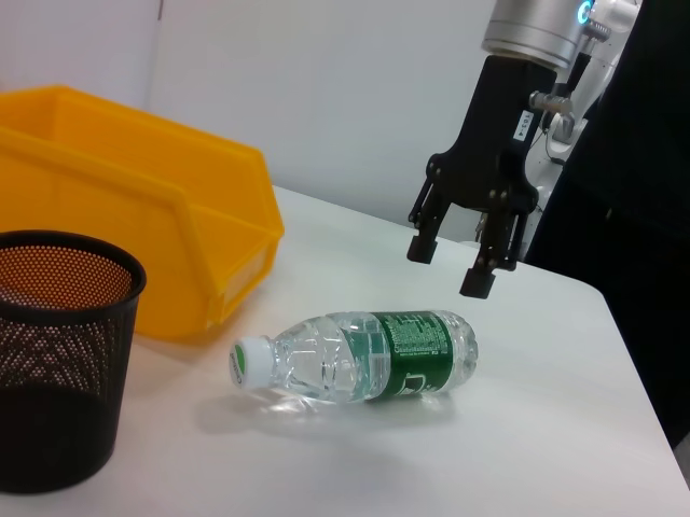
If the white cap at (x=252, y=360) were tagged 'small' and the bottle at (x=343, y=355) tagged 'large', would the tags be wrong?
no
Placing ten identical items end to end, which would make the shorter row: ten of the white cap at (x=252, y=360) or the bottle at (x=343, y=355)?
the white cap
